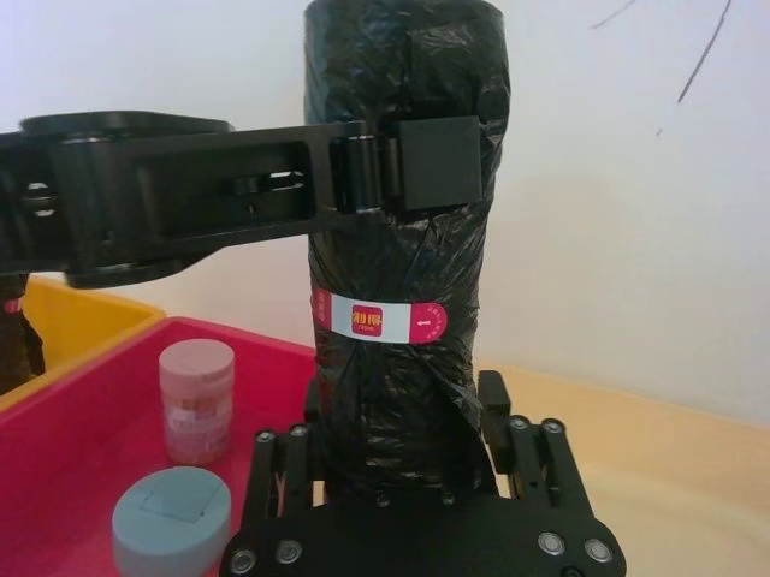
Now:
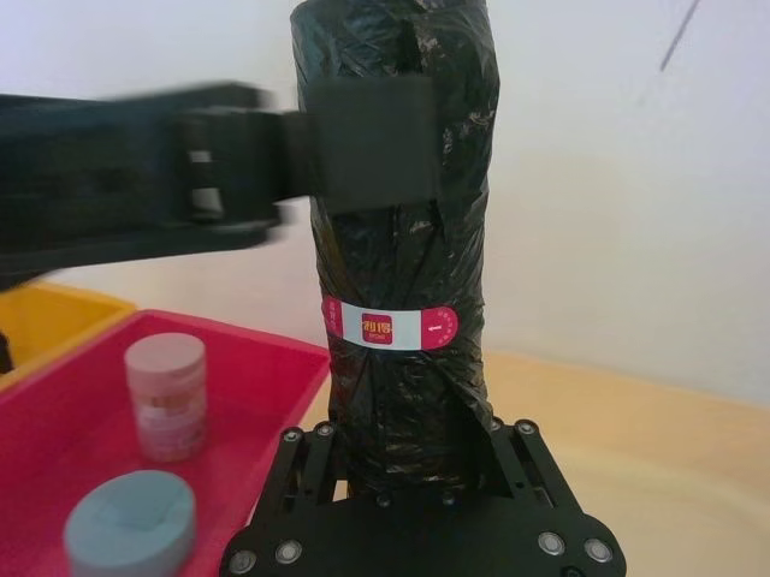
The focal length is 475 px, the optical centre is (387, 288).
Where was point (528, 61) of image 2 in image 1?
[551, 91]
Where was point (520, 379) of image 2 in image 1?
[536, 395]
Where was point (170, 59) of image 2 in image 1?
[208, 79]
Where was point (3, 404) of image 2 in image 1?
[45, 400]
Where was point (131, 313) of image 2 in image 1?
[161, 319]
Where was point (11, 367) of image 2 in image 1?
[44, 368]
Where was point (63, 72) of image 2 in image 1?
[105, 89]
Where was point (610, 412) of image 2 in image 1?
[624, 432]
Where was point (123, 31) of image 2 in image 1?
[165, 53]
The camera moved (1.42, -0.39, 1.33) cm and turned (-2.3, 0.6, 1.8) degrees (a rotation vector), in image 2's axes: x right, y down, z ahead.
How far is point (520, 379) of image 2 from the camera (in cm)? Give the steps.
Match in image 1: (536, 395)
Lens distortion: small
Without the rotation = (536, 395) rotated by (2.3, -0.6, -1.8) degrees = (532, 370)
Disparity in x = 532 - 520 = 12 px
Pixels from centre = 532 - 387 = 145 px
Depth = (focal length * move right - pixels from centre * move ahead) / disparity = (475 * 1.42 - 145 * 1.33) / 12 = (674.5 - 192.85) / 12 = 481.65 / 12 = 40.1 cm
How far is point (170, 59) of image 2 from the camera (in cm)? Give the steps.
Match in image 1: (208, 79)
Lens distortion: small
Without the rotation = (208, 79) rotated by (2.3, -0.6, -1.8) degrees = (192, 61)
Disparity in x = 192 - 170 = 22 px
Pixels from centre = 192 - 387 = -195 px
Depth = (focal length * move right - pixels from centre * move ahead) / disparity = (475 * 1.42 - (-195) * 1.33) / 22 = (674.5 - (-259.35)) / 22 = 933.85 / 22 = 42.4 cm
